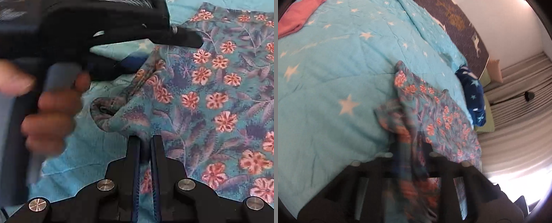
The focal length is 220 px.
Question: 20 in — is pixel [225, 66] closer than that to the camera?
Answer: yes

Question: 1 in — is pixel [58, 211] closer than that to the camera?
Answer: no

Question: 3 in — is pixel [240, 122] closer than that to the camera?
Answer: no

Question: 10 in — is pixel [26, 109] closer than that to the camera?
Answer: yes

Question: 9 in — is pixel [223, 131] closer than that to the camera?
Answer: yes

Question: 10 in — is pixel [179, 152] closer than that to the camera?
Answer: yes

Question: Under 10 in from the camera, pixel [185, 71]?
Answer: yes

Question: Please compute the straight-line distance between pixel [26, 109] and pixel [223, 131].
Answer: 5.4 in

